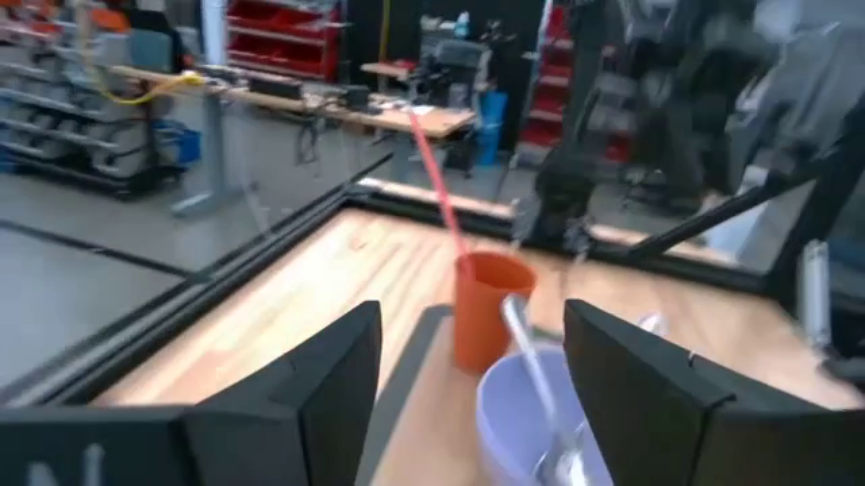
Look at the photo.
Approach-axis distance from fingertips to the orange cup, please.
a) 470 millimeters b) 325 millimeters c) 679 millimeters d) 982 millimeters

b) 325 millimeters

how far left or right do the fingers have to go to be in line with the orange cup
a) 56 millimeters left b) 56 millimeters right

b) 56 millimeters right

